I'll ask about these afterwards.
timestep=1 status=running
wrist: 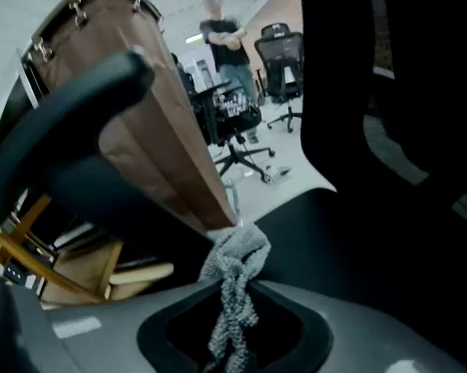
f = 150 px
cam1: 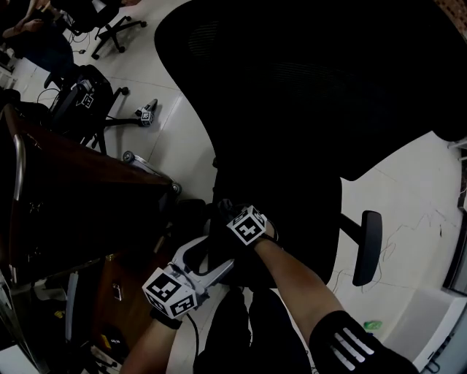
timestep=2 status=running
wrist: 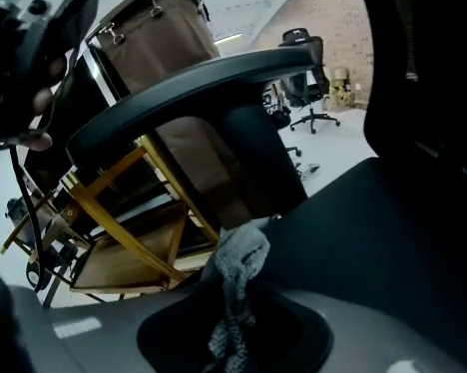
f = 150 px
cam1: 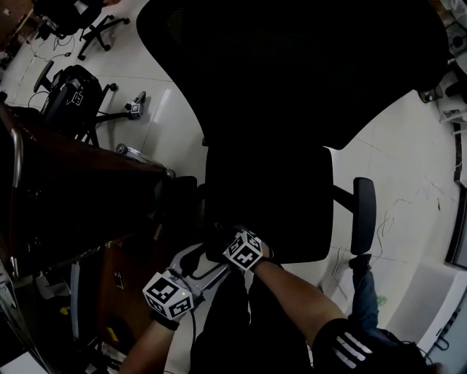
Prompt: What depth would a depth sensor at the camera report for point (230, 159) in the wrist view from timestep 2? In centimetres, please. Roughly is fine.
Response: About 53 cm.

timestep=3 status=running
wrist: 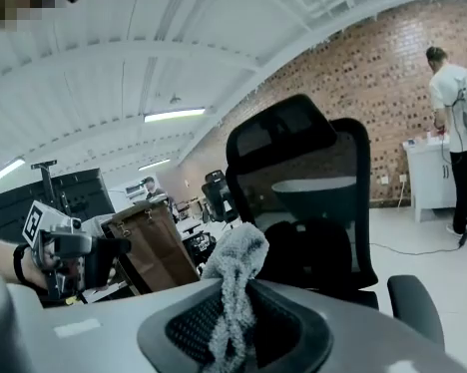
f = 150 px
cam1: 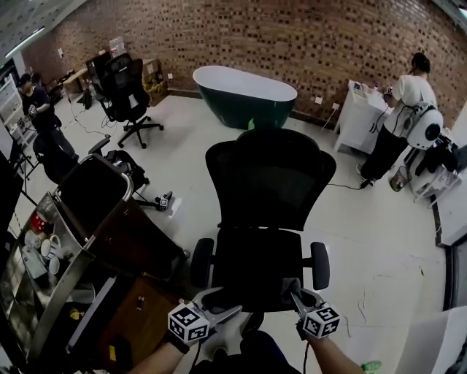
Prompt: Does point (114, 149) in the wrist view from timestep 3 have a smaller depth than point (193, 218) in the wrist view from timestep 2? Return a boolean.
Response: False

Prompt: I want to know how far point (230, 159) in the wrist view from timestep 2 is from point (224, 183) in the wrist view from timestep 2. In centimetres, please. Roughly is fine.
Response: About 10 cm.

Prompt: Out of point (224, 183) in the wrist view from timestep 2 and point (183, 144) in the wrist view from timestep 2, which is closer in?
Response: Point (183, 144) in the wrist view from timestep 2.

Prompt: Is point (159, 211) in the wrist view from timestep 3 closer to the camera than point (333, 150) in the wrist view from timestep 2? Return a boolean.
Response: True

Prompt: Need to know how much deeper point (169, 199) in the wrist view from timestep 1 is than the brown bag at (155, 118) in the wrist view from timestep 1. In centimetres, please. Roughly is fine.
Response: About 14 cm.

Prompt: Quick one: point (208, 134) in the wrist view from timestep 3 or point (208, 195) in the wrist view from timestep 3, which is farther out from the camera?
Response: Point (208, 134) in the wrist view from timestep 3.

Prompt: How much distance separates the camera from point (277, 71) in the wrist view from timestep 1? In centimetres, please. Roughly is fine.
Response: About 146 cm.

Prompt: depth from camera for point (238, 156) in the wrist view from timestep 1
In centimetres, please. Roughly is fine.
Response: About 133 cm.

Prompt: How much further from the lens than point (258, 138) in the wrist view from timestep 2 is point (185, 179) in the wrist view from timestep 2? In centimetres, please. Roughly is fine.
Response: About 33 cm.

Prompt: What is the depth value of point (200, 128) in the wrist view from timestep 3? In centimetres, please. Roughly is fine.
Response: About 453 cm.

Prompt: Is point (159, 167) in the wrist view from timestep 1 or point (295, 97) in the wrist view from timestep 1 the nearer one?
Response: Point (159, 167) in the wrist view from timestep 1.

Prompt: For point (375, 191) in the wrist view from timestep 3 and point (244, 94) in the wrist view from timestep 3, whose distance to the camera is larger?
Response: Point (244, 94) in the wrist view from timestep 3.

